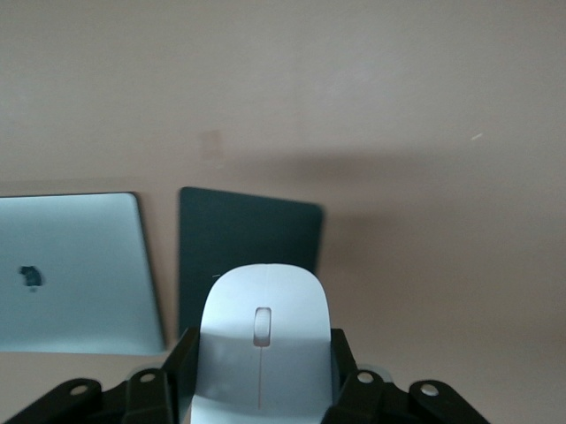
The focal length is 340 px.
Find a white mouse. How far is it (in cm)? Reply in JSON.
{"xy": [263, 345], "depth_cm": 13.7}
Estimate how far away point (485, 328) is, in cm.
37.7
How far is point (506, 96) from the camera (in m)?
0.312
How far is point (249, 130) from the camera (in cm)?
34.9
